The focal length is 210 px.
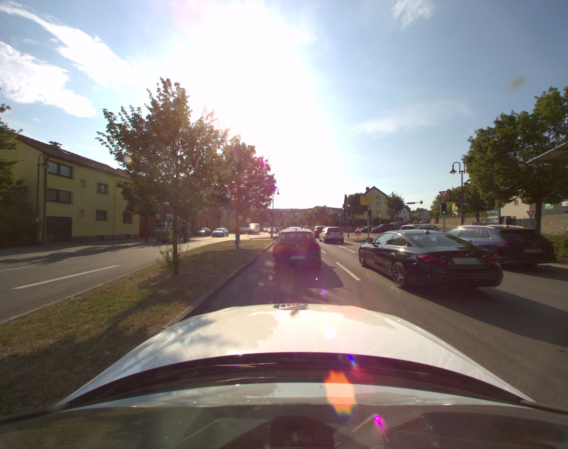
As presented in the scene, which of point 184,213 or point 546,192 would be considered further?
point 184,213

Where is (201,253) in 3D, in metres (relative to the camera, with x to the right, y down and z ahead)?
(-4.70, 1.63, 11.52)

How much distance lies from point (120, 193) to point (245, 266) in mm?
24309

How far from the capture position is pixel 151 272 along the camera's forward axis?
6582 millimetres

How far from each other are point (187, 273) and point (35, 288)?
365cm

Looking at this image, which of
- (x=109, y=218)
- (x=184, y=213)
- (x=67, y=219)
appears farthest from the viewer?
(x=184, y=213)

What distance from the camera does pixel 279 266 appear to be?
7.69 metres

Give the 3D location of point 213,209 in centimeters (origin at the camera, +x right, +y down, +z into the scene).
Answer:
(-1821, -323, 5164)

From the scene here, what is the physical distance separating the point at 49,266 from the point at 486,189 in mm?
22409

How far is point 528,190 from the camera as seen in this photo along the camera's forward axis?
1131cm

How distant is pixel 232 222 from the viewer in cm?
6526

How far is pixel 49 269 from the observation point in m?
8.13

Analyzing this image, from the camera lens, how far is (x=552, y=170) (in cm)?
1104

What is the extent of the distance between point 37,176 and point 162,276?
1963 cm

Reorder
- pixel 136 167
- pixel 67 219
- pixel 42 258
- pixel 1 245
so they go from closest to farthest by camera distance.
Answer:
pixel 136 167
pixel 42 258
pixel 1 245
pixel 67 219

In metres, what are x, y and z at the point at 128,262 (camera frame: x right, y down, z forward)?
(-7.14, 1.72, 9.49)

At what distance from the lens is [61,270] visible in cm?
768

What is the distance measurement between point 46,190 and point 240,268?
2017 cm

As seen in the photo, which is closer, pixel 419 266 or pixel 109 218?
pixel 419 266

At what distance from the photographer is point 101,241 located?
70.6 ft

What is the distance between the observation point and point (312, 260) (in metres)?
6.99

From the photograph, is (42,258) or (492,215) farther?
(492,215)

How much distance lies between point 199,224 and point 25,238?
2985 centimetres
